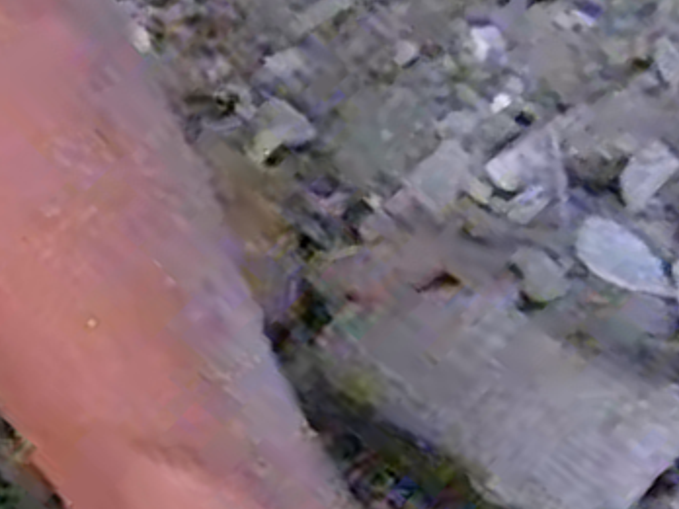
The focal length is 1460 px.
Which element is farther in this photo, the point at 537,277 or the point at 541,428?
the point at 537,277

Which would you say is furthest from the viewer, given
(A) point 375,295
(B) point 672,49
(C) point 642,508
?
(B) point 672,49

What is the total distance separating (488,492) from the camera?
38.8 centimetres

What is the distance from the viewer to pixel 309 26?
58.6cm

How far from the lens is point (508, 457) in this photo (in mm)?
389

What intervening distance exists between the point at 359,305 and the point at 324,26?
16.8cm

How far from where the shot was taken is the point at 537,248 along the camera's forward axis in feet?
1.495

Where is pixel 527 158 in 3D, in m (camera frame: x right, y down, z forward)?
(0.062, -0.032, 0.482)

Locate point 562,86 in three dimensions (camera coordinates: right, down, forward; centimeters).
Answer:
(7.7, -5.8, 50.6)

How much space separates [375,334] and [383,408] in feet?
0.099

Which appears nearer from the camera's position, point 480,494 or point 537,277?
point 480,494

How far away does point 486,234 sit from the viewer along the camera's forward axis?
1.552ft

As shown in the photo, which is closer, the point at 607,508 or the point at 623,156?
the point at 607,508

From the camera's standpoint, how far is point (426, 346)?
1.386 ft

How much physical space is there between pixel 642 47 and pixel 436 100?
74 millimetres

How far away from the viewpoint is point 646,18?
51.4 cm

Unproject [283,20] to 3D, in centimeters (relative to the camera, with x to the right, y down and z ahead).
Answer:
(-2.2, -9.4, 59.5)

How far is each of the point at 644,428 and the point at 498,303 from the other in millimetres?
71

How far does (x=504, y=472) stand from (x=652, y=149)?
0.133m

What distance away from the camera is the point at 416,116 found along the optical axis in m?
0.516

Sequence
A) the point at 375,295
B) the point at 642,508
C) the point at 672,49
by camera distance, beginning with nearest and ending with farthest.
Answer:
the point at 642,508
the point at 375,295
the point at 672,49

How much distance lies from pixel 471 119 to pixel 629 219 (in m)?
0.081

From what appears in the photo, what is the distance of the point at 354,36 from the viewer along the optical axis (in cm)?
55.8
